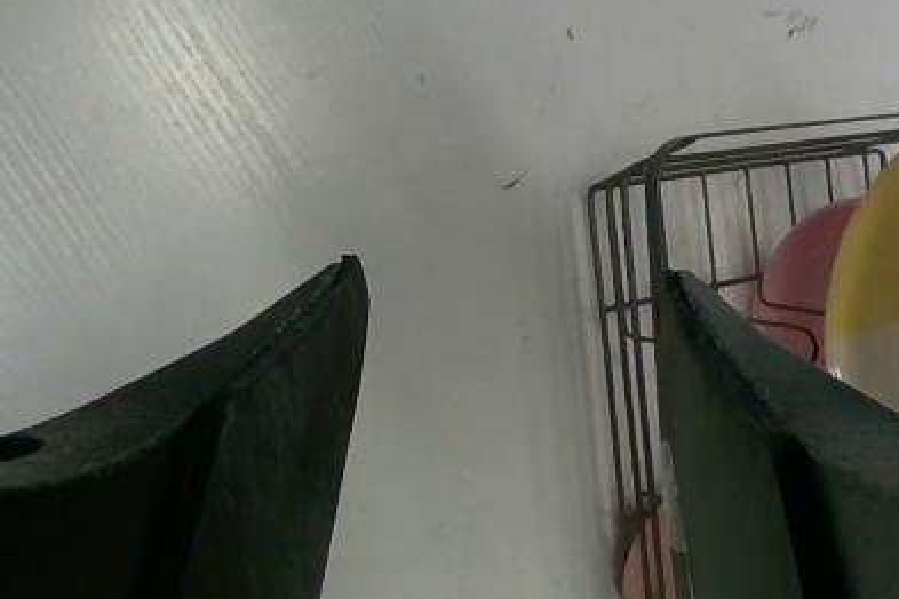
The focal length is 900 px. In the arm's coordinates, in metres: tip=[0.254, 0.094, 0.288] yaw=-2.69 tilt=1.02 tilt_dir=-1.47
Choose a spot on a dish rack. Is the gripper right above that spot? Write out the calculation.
Dish rack: pixel (710, 204)
Spot straight below the gripper: (228, 242)
Gap right in the image ≈ 0.260 m
Gap up in the image ≈ 0.021 m
Image right, in the arm's axes = (cos(yaw), sin(yaw)) = (cos(-2.69), sin(-2.69)) = (-0.900, -0.436)
Image up, in the arm's axes = (-sin(yaw), cos(yaw)) = (0.436, -0.900)
Move = gap right × image right + gap up × image up = 0.260 × (-0.900, -0.436) + 0.021 × (0.436, -0.900) = (-0.225, -0.132) m
Target = tip + move = (0.254, 0.094) + (-0.225, -0.132) = (0.029, -0.038) m
Distance to move = √((-0.225)² + (-0.132)²) = 0.261 m
Lined up (within 0.02 m)? 0.261 ≥ 0.02, so no
